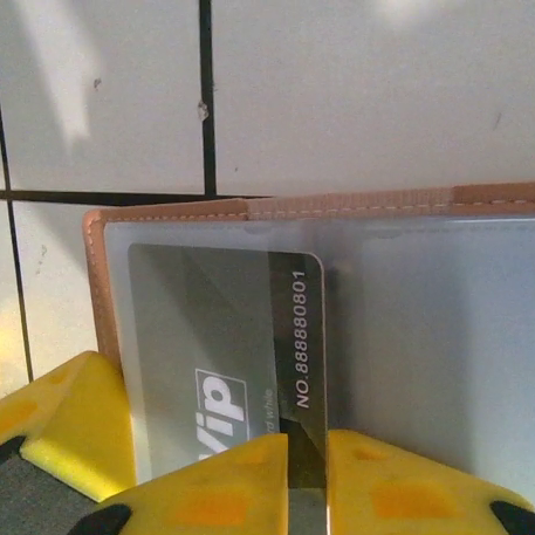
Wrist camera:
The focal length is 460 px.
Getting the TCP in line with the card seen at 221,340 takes 1.9cm left and 1.5cm up.
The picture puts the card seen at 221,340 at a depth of 10.4cm.
